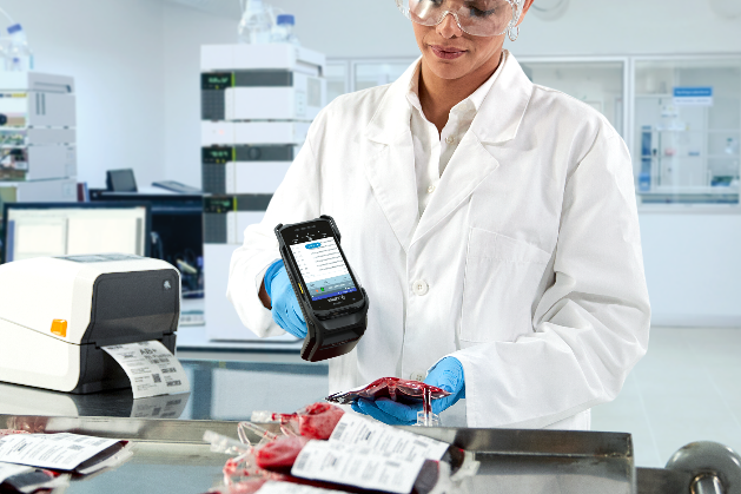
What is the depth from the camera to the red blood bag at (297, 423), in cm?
95.2
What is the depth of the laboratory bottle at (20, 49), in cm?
497.3
